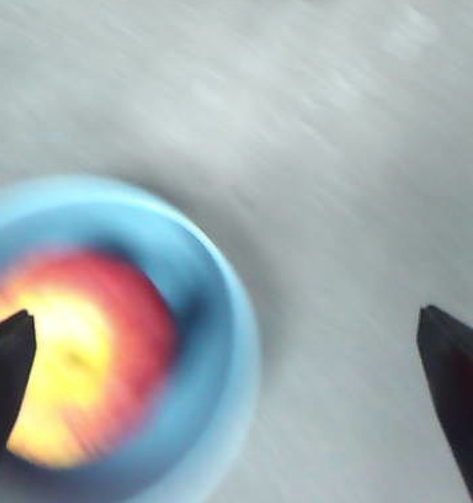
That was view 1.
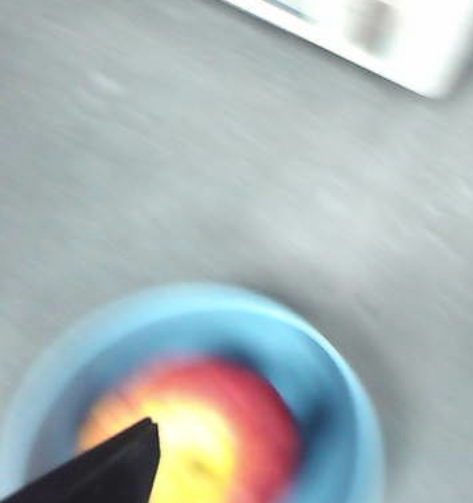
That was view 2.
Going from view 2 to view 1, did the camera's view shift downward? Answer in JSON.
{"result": "yes"}

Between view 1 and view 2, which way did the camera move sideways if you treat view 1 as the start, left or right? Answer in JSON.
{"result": "left"}

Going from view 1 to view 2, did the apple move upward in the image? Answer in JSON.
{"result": "no"}

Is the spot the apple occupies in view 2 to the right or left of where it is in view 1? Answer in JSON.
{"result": "right"}

